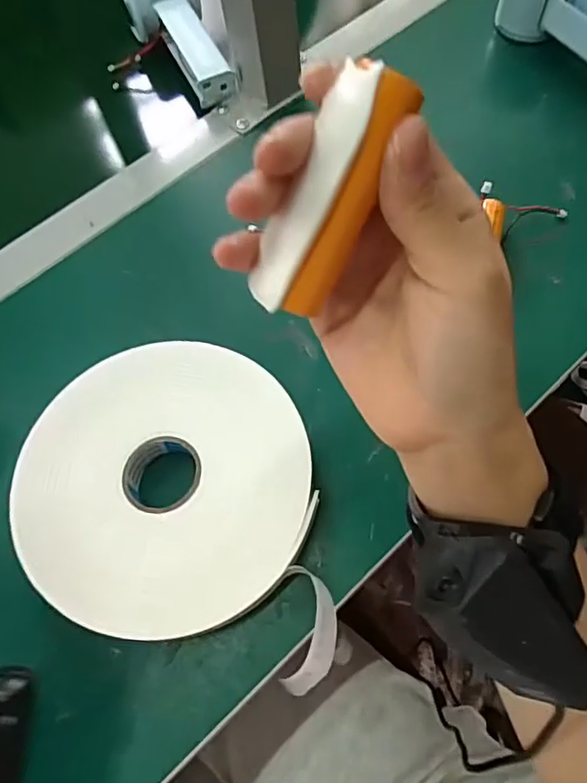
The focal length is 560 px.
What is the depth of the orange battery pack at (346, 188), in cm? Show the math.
Edge pixels: (386, 64), (271, 313)
Real size ~ 8.1 cm
Size in pixels = sqrt((386 - 271)**2 + (313 - 64)**2) = 274 px
Distance = focal length * real size / size in pixels = 560 * 8.1 / 274 = 16.6 cm
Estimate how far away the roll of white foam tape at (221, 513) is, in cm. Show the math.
Edge pixels: (83, 372), (304, 694)
Real size ~ 21.2 cm
Size in pixels = sqrt((304 - 83)**2 + (694 - 372)**2) = 391 px
Distance = focal length * real size / size in pixels = 560 * 21.2 / 391 = 30.4 cm
